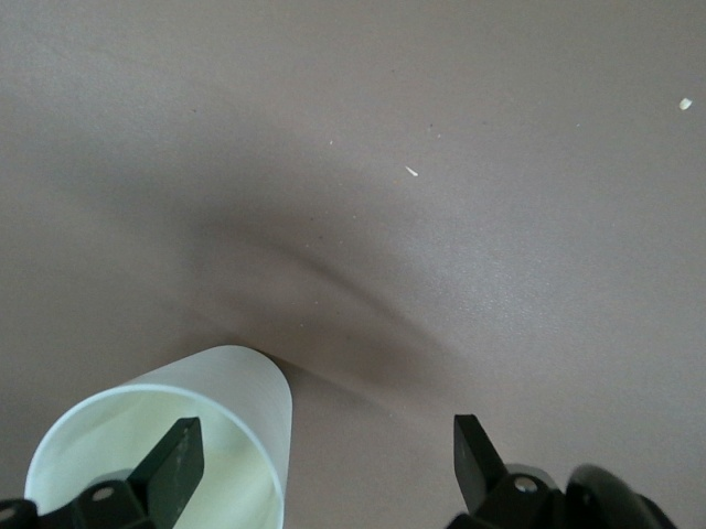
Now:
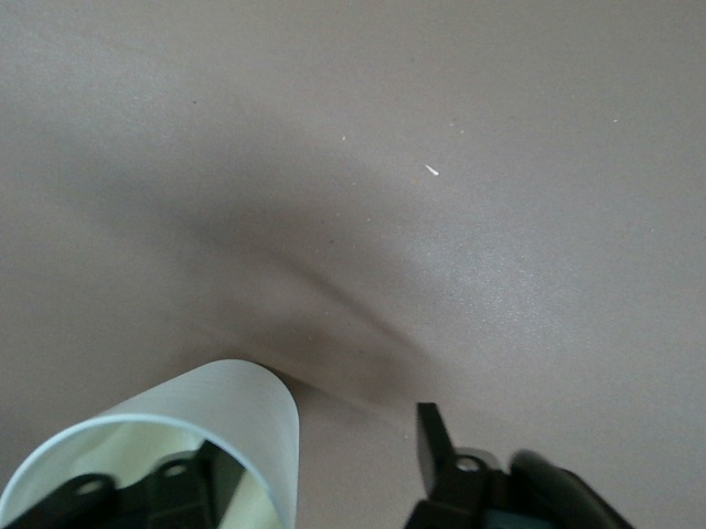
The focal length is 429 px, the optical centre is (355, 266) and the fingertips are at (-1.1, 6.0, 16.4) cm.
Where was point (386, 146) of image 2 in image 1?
[370, 149]
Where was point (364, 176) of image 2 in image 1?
[350, 177]
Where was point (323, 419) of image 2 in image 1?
[315, 400]
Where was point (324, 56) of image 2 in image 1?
[313, 68]
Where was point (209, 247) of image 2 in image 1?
[208, 243]
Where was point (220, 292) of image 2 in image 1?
[219, 284]
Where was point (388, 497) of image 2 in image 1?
[376, 471]
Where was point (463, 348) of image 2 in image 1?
[442, 334]
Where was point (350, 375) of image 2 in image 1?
[340, 360]
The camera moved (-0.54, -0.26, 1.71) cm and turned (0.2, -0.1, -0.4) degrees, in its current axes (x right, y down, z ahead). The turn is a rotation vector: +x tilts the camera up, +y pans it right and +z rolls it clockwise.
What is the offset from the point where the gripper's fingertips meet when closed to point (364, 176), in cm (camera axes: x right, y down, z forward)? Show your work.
Match in image 1: (350, 177)
Lens distortion: small
Without the rotation = (350, 177) rotated by (-0.2, 0.1, 0.4) degrees = (351, 179)
Disparity in x = 351 - 364 = -13 px
Pixels from centre = 351 - 355 = -4 px
Depth = (focal length * move right - pixels from centre * move ahead) / disparity = (429 * (-0.54) - (-4) * 1.71) / (-13) = (-231.66 - (-6.84)) / (-13) = -224.82 / (-13) = 17.3 cm
Right of the camera = (x - centre x) * depth / focal length = (364 - 355) * 17.3 / 429 = 0.4 cm
Down from the camera = (y - centre y) * depth / focal length = (176 - 266) * 17.3 / 429 = -3.6 cm
From the fingertips = (right, down, depth) - fingertips = (0.4, -3.6, 17.3) - (-1.1, 6.0, 16.4) = (1.5, -9.6, 0.9) cm
Would the fingertips close on that exact spot? no
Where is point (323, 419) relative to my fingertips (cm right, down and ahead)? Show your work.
Match in image 1: (315, 400)
Lens distortion: small
Without the rotation = (315, 400) rotated by (-0.2, 0.1, 0.4) degrees = (315, 401)
Disparity in y = 401 - 419 = -18 px
Pixels from centre = 401 - 266 = 135 px
Depth = (focal length * move down - pixels from centre * move ahead) / disparity = (429 * (-0.26) - 135 * 1.71) / (-18) = (-111.54 - 230.85) / (-18) = -342.39 / (-18) = 19.0 cm
Right of the camera = (x - centre x) * depth / focal length = (323 - 355) * 19.0 / 429 = -1.4 cm
Down from the camera = (y - centre y) * depth / focal length = (419 - 266) * 19.0 / 429 = 6.8 cm
From the fingertips = (right, down, depth) - fingertips = (-1.4, 6.8, 19.0) - (-1.1, 6.0, 16.4) = (-0.3, 0.8, 2.6) cm
Would the fingertips close on that exact spot? no
